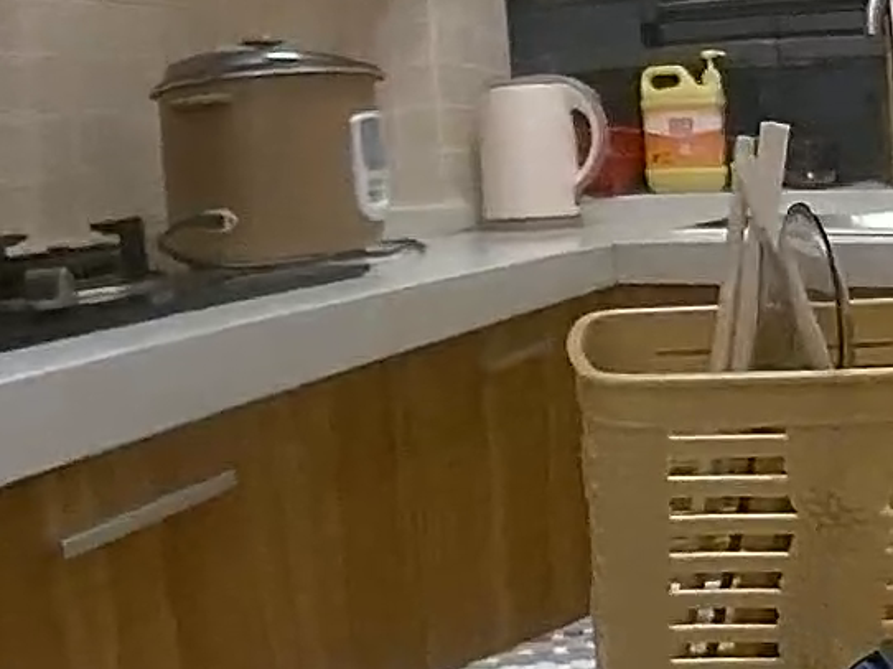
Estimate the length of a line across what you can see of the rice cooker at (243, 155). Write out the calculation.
Actual size ≈ 25.1 cm
Endpoints: (163, 163), (381, 144)
Size in pixels = √((381 - 163)² + (163 - 144)²) = 219 px
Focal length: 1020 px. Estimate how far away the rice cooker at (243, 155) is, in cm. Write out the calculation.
Depth = focal length · actual size / size in pixels = 1020 · 25.1 / 219 = 116.9 cm
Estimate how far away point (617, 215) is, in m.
1.647
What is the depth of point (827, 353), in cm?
22.1
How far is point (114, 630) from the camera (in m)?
0.547
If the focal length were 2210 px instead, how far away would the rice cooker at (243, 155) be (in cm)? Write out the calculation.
Depth = focal length · actual size / size in pixels = 2210 · 25.1 / 219 = 253.3 cm
